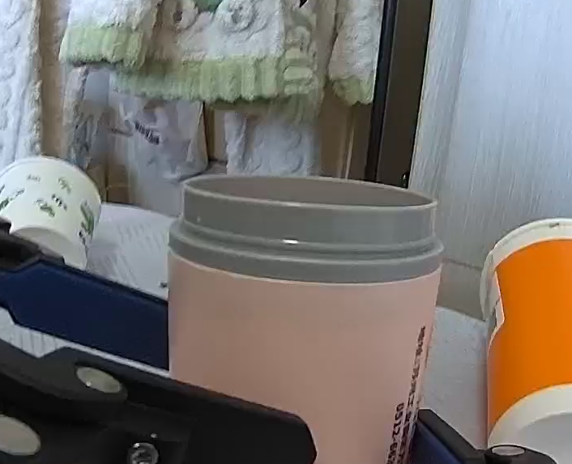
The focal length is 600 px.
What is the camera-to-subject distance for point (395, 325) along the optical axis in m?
0.105

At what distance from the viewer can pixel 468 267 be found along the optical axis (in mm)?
959

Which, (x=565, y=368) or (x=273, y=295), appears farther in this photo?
(x=565, y=368)

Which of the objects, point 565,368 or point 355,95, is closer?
point 565,368

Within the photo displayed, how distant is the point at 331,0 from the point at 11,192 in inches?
28.35

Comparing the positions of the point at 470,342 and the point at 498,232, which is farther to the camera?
the point at 498,232

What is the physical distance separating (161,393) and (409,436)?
0.179 ft

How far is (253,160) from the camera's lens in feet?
3.523

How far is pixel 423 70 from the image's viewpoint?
101.8cm

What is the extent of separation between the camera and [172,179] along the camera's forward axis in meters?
1.397

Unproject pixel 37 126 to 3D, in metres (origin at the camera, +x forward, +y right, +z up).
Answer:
(0.876, -0.384, 0.169)

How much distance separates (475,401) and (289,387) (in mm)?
188

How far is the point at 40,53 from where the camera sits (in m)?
0.881

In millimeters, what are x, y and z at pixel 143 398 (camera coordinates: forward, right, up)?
(88, -22, -25)

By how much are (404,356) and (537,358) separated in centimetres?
11.3

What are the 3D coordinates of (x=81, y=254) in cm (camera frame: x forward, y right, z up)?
(29.8, -10.5, -1.0)

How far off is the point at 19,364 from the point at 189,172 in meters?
1.327

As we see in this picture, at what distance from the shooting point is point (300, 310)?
100 millimetres

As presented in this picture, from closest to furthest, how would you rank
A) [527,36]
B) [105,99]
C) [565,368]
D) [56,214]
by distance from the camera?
1. [565,368]
2. [56,214]
3. [527,36]
4. [105,99]

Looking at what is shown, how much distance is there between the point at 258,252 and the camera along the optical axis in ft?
0.330

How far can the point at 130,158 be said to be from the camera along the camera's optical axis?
1.495m

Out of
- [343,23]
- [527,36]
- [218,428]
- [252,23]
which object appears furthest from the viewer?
[343,23]
